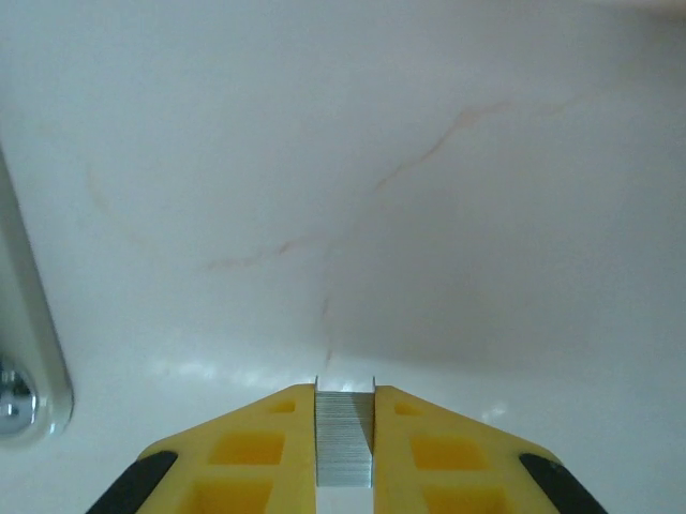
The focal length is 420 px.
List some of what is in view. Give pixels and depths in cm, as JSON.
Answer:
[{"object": "staple strip", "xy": [344, 428], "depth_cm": 8.5}]

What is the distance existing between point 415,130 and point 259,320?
6.9cm

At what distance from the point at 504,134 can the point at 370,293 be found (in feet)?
0.179

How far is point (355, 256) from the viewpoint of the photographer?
11.7 centimetres

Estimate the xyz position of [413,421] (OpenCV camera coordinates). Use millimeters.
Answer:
(13, 29, 74)

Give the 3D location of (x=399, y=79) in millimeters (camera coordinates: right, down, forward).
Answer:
(15, -46, 108)

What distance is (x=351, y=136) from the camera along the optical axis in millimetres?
112

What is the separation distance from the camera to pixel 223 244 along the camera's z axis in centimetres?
12.2

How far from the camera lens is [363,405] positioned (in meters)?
0.087

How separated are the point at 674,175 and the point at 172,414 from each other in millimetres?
157

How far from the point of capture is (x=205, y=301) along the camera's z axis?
126mm

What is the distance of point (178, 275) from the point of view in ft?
0.412

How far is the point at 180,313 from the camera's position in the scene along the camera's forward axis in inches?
5.03

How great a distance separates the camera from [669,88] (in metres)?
0.100

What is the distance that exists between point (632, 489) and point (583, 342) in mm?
47
